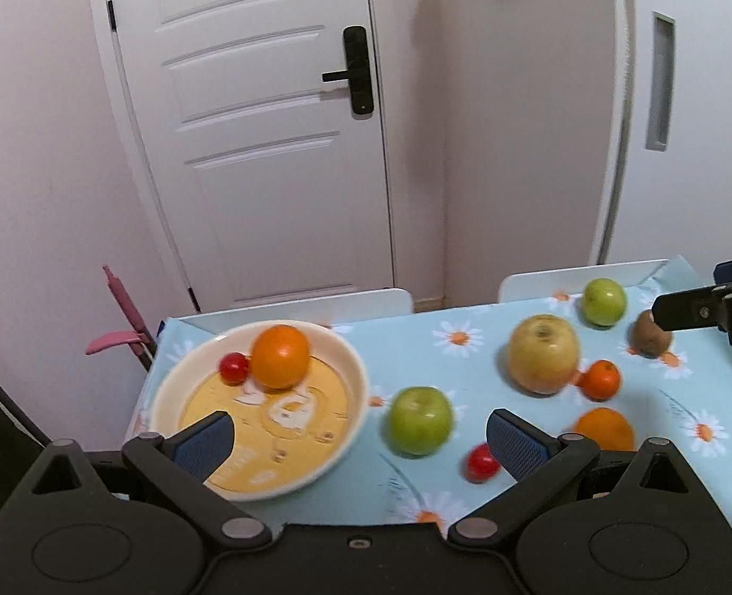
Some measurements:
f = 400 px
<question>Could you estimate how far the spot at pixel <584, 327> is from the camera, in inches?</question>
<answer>15.9</answer>
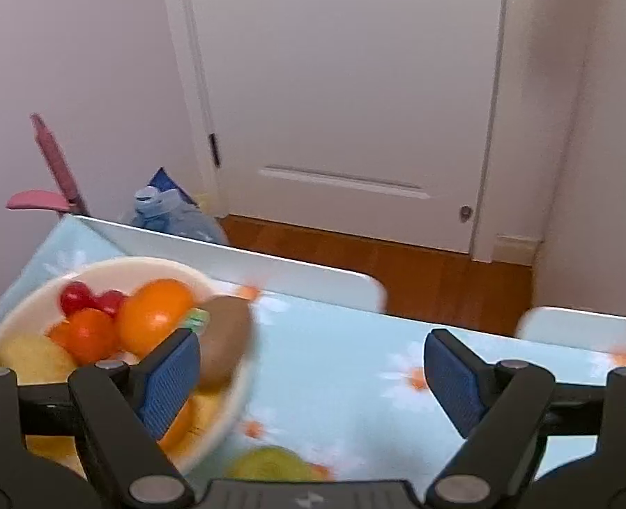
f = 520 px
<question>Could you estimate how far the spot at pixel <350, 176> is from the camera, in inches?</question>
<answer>55.6</answer>
